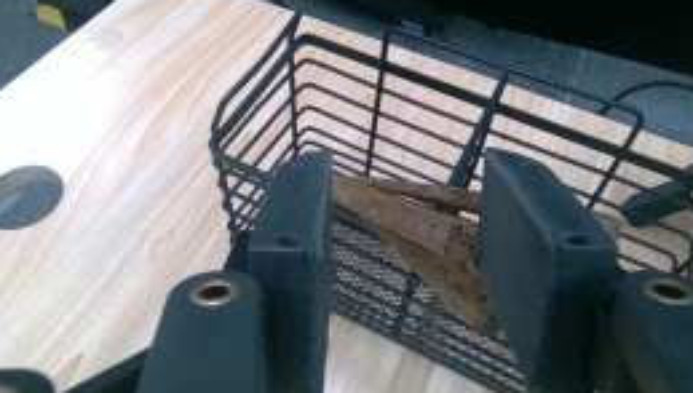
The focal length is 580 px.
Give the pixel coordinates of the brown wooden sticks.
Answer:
(424, 233)

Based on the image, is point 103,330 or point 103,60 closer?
point 103,330

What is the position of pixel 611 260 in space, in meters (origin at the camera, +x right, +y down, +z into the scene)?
(0.034, 0.008, 0.074)

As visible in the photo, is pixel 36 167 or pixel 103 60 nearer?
pixel 36 167

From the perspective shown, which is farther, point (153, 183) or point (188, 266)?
point (153, 183)

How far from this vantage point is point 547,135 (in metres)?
0.416

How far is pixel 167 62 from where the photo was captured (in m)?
0.444

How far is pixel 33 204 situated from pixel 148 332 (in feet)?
0.396

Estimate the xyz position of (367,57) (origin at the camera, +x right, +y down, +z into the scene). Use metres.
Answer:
(0.010, -0.065, 0.267)

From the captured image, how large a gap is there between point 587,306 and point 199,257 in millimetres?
296

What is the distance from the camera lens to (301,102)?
0.426m

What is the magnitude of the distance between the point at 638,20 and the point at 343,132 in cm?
84.6

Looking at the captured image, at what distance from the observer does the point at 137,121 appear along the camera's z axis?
40.7 cm

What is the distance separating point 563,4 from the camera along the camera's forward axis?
1.068 metres

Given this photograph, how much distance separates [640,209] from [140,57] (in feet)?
1.223

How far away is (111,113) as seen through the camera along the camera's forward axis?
0.410m

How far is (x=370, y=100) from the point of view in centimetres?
42.8

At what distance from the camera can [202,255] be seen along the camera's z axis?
347mm
